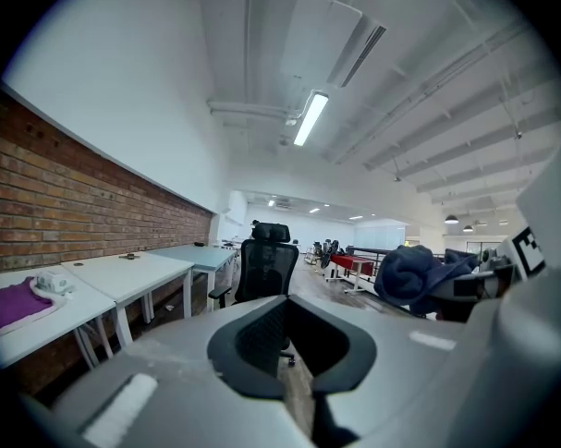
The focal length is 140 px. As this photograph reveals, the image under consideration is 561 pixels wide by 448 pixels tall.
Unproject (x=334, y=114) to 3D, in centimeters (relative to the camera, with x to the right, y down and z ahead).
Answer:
(99.4, -207.8, 211.4)

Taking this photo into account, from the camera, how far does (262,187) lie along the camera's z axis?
337.1 centimetres

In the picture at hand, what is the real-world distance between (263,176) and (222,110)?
6.153 feet

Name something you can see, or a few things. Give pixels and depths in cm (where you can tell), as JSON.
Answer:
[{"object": "cloth", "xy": [413, 274]}, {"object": "chair", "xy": [265, 267], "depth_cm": 119.5}]

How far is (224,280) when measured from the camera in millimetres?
2676

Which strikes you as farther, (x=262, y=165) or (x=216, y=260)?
(x=262, y=165)

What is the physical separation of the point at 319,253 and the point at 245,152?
4358mm

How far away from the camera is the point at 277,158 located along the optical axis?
3475 millimetres

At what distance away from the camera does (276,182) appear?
3.432m

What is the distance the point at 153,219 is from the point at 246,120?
228.3cm

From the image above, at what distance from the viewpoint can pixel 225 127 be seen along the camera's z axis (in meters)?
2.368

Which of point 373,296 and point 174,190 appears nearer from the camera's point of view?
point 174,190

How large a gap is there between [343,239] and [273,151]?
4.570m

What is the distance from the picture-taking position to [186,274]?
104.0 centimetres

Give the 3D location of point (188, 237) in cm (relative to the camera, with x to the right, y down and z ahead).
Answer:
(-152.7, 22.4, 204.9)

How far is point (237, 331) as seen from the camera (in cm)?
6.3

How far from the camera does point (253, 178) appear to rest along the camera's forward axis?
3354 millimetres

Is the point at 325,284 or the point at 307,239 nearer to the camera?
the point at 325,284
